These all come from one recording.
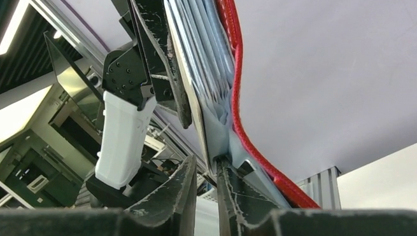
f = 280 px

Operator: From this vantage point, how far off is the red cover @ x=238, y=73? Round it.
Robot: approx. 12 centimeters
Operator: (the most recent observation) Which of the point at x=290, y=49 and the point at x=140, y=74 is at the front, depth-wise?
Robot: the point at x=140, y=74
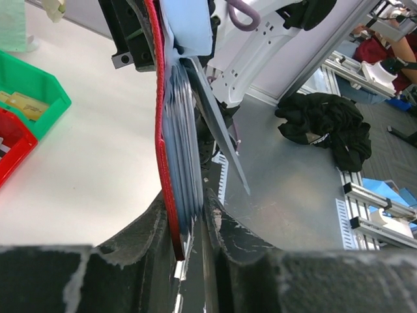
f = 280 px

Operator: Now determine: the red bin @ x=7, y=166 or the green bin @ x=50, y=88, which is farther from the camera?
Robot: the green bin
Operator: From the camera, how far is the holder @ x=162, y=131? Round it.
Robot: approx. 11 centimeters
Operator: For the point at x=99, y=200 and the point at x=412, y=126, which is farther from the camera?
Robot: the point at x=412, y=126
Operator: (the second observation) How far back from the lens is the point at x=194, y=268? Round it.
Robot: approx. 52 centimeters
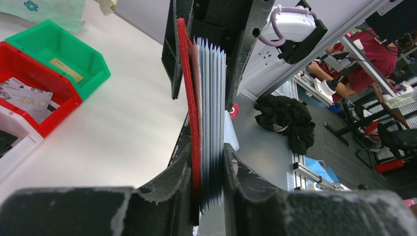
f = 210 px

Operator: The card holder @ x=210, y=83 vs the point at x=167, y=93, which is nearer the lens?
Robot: the card holder @ x=210, y=83
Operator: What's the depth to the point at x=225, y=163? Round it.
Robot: approx. 10 centimeters
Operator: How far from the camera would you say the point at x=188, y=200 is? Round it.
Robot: approx. 8 centimeters
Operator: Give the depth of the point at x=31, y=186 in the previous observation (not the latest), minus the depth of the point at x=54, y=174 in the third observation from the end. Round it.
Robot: -400 centimeters
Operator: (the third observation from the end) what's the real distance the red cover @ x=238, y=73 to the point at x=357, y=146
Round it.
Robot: approx. 63 centimeters
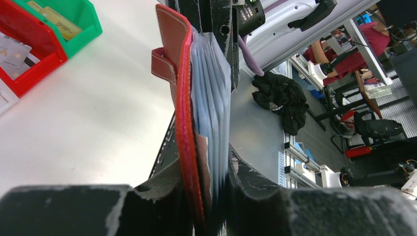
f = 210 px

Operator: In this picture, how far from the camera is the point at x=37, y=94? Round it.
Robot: approx. 40 centimeters
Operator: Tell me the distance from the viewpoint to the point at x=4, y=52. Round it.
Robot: approx. 38 centimeters
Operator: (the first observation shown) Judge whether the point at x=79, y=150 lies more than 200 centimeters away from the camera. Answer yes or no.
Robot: yes
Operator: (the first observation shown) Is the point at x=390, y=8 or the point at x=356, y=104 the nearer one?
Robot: the point at x=390, y=8
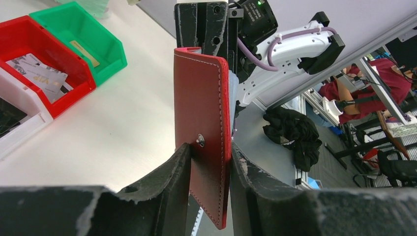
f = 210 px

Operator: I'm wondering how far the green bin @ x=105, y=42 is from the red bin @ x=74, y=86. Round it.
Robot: approx. 14 centimeters
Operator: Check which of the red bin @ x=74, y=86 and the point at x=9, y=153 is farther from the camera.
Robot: the red bin @ x=74, y=86
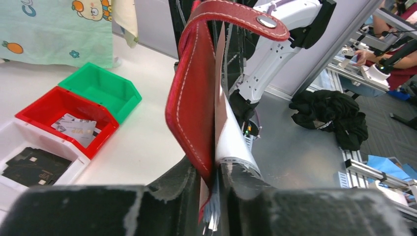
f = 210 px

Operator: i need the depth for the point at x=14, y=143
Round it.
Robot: approx. 48 centimeters
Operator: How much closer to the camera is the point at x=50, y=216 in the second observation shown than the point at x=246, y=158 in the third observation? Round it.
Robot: 31 centimeters
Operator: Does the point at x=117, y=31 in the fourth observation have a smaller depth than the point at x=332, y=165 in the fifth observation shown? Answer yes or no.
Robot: yes
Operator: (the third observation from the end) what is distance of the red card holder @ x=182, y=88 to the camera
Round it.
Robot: approx. 8 centimeters
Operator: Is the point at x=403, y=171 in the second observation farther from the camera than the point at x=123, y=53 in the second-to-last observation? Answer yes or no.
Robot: yes
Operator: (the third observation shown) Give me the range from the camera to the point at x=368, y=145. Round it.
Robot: approx. 394 centimeters
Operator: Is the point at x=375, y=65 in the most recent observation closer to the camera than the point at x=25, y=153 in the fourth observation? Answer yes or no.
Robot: no
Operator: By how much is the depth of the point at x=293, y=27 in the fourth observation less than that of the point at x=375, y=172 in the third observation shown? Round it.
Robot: 323 centimeters
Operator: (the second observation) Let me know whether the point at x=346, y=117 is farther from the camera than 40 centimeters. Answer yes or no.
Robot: yes
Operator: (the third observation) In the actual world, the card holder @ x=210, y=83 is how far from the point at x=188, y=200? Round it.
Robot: approx. 6 centimeters
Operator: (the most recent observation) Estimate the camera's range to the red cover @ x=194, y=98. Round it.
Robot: approx. 9 centimeters
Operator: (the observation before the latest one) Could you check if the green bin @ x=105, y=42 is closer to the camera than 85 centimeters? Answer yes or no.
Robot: yes
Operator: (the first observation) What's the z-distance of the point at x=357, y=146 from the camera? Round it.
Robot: approx. 64 centimeters
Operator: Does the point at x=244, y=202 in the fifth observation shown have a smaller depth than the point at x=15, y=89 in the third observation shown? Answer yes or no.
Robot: yes
